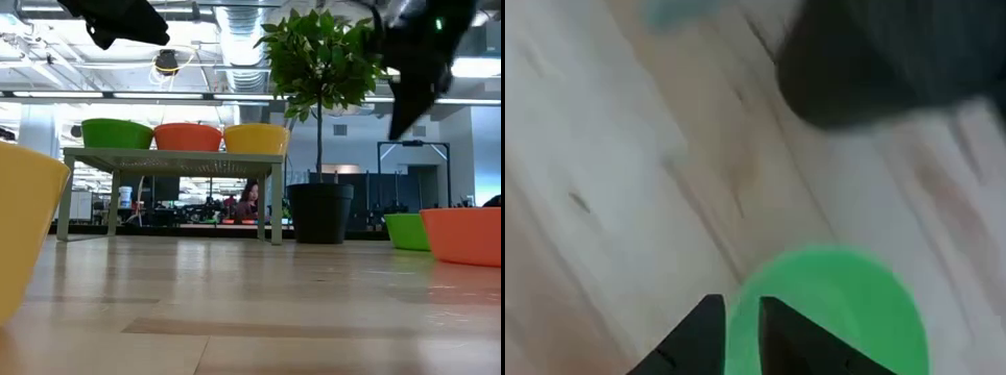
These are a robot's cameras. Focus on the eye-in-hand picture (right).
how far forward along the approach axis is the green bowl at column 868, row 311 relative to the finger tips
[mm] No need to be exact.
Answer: 125 millimeters
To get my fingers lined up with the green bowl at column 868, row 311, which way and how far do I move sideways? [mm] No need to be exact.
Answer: 85 millimeters to the right
